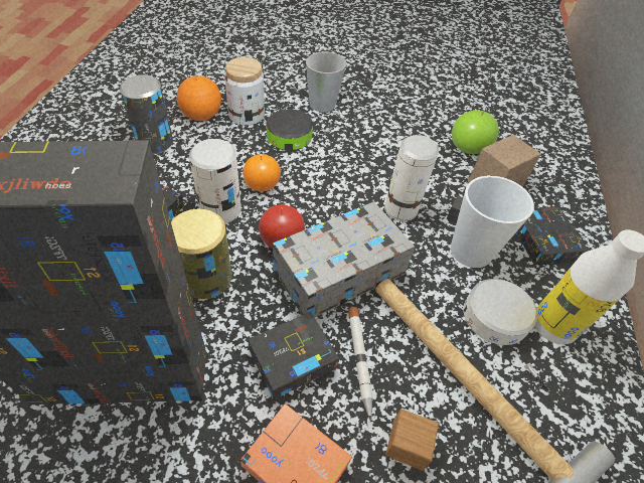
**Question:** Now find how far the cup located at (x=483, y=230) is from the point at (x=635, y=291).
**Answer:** Approximately 32.4 cm

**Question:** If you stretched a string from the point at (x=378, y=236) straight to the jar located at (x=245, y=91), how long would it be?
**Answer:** Approximately 37.9 cm

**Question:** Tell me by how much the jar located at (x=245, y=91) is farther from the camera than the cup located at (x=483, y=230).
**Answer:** Approximately 18.5 cm

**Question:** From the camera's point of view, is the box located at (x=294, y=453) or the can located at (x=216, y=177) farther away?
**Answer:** The can

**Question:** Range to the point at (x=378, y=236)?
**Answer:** Approximately 63.6 cm

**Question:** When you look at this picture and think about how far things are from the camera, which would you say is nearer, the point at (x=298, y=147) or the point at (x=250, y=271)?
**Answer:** The point at (x=250, y=271)

